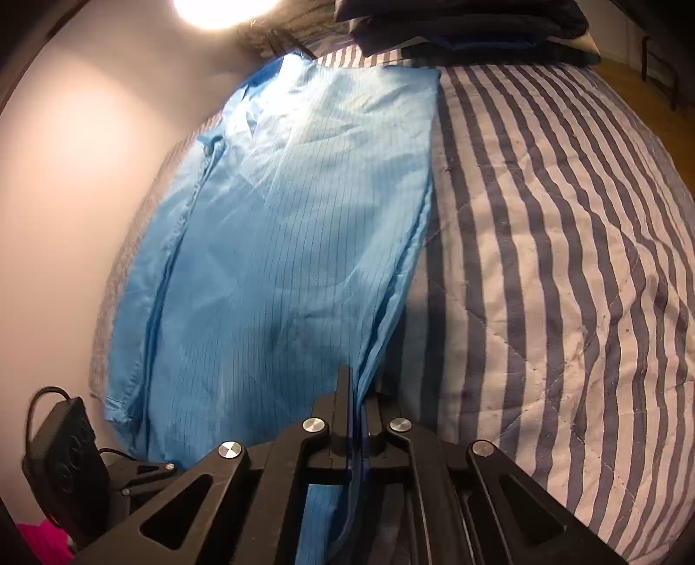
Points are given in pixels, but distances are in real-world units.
<question>Checking: how far is the point at x=577, y=257 from the point at x=186, y=403? A rough figure will do.</question>
<answer>The vector from the point at x=577, y=257 to the point at x=186, y=403 has a length of 30 cm.</answer>
<question>Farther one, the point at x=577, y=257 or the point at x=198, y=288?</question>
<answer>Between the point at x=577, y=257 and the point at x=198, y=288, the object deeper in the scene is the point at x=198, y=288.</answer>
<question>Can you tell how far the point at x=290, y=330 is from the camera? A rough figure will do.</question>
<answer>The point at x=290, y=330 appears at a camera distance of 15 cm.</answer>
<question>Please estimate how far the point at x=290, y=330 lies from the point at x=198, y=288. A rough figure will do.</question>
<answer>The estimated distance from the point at x=198, y=288 to the point at x=290, y=330 is 13 cm.</answer>
<question>What is the distance between the camera and the point at x=414, y=137? A rough figure will do.</question>
<answer>The camera sees the point at x=414, y=137 at a depth of 17 cm.</answer>
<question>what depth is the point at x=186, y=403 at
A rough figure will do.</question>
<answer>In camera coordinates, the point at x=186, y=403 has a depth of 18 cm.</answer>
<question>Depth estimate for the point at x=172, y=268, please. A rough figure will do.</question>
<answer>In camera coordinates, the point at x=172, y=268 has a depth of 27 cm.</answer>
<question>How far away does the point at x=450, y=118 sit from the point where this was shot? A rough figure will do.</question>
<answer>The estimated depth of the point at x=450, y=118 from the camera is 18 cm.</answer>
